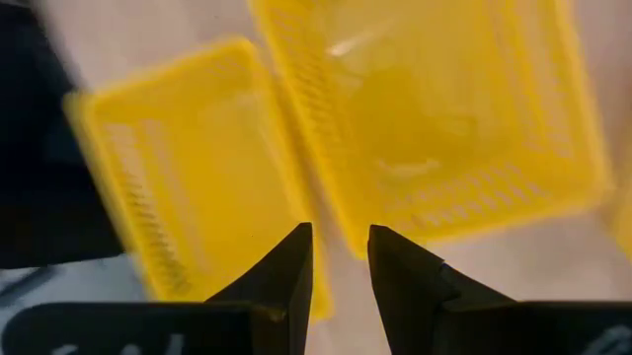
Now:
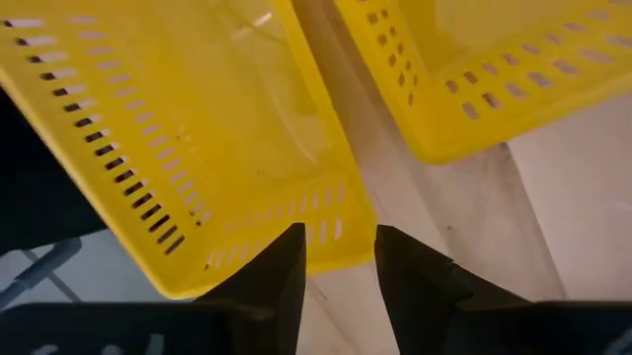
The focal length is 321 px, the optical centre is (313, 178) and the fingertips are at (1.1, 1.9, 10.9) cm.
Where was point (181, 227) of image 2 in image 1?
[185, 270]
